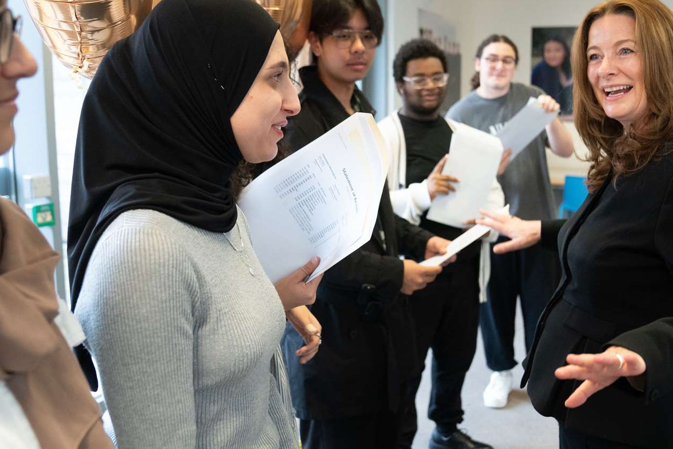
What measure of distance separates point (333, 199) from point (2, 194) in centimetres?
217

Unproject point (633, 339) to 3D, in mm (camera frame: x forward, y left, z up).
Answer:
(1242, -520, -201)

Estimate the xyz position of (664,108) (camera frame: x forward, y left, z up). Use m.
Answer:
(1.47, -0.68, 0.24)

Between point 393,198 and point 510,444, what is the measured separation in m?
1.34

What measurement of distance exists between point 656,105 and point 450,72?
6.40 meters

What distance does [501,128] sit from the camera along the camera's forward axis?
3.09 meters

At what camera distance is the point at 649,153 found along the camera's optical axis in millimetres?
1440

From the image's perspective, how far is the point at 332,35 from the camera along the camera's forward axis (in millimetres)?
2060

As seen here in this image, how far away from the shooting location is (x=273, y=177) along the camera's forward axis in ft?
4.50

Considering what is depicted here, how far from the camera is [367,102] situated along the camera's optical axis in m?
2.21

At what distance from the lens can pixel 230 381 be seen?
103cm

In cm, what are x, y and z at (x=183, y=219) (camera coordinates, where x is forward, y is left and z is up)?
(100, 22, 1)

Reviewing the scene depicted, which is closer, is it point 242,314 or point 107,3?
point 242,314

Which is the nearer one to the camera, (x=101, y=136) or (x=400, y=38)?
(x=101, y=136)

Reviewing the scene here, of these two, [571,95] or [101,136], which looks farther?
[571,95]

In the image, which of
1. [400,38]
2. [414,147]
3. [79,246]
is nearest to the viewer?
[79,246]

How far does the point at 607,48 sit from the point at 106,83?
108 cm

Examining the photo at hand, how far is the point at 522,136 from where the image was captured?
306 cm

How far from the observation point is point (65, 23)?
56.7 inches

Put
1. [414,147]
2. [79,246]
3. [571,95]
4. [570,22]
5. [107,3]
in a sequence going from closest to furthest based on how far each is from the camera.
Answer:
[79,246] → [107,3] → [571,95] → [414,147] → [570,22]

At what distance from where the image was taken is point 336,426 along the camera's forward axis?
1896mm

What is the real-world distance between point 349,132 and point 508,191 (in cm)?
224

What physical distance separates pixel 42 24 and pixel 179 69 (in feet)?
1.93
